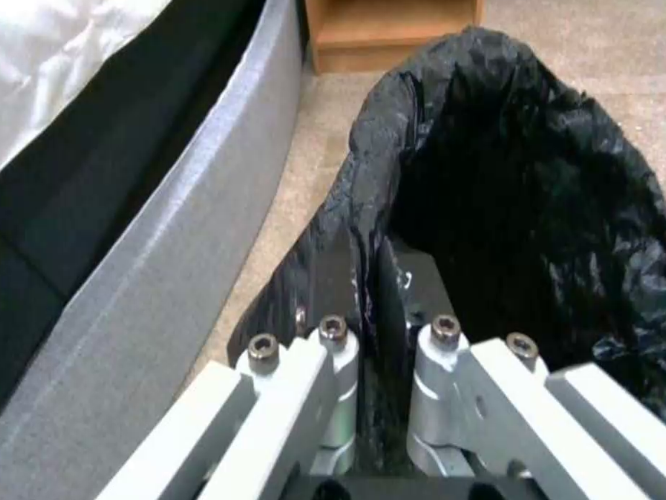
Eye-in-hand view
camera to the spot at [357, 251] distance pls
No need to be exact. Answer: approx. 118 millimeters
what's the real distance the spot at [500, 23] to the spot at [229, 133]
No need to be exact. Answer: approx. 790 millimeters
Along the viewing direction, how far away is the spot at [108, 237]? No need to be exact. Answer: approx. 417 millimeters
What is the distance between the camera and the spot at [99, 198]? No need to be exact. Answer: approx. 399 millimeters
